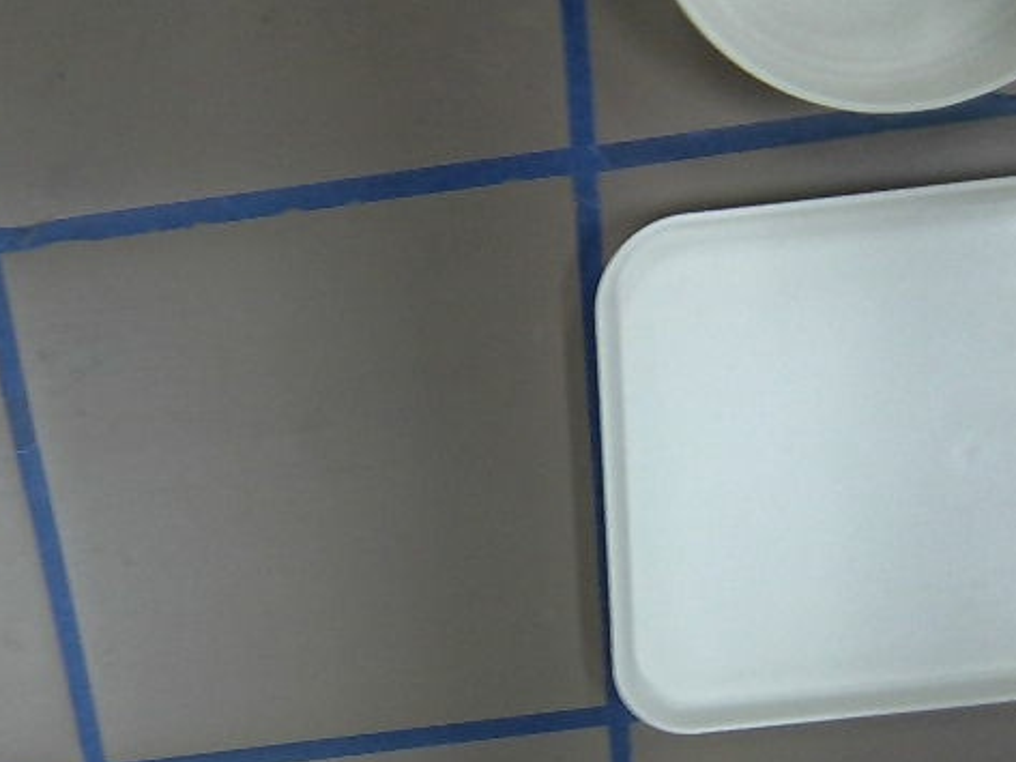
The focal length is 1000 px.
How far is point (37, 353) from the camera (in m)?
0.409
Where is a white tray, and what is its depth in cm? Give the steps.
Position in the image: (834, 374)
Edges: (827, 201), (854, 715)
Size in the image = √((854 − 827)² + (715 − 201)²) = 515 px
True size ≈ 22.5 cm
Distance = focal length × true size / size in the image = 1000 × 22.5 / 515 = 43.7 cm
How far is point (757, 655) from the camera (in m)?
0.442
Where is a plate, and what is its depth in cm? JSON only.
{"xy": [853, 35], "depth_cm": 37.3}
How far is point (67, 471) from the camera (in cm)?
42.1
